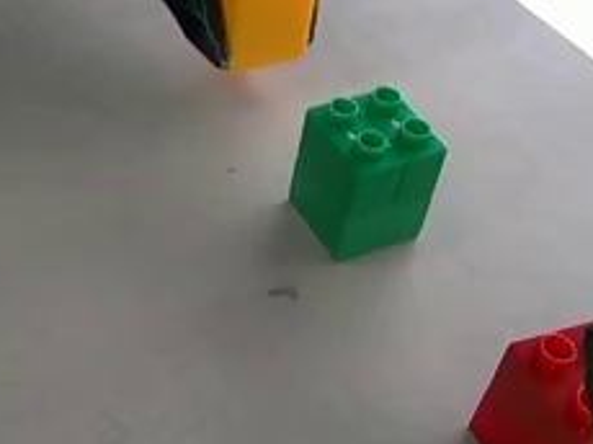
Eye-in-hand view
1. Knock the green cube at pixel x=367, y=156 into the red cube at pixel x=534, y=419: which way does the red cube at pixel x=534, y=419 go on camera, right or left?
Right
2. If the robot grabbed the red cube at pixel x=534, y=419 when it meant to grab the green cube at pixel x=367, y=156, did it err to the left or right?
Right
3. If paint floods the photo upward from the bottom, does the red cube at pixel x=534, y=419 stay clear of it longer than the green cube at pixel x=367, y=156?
No
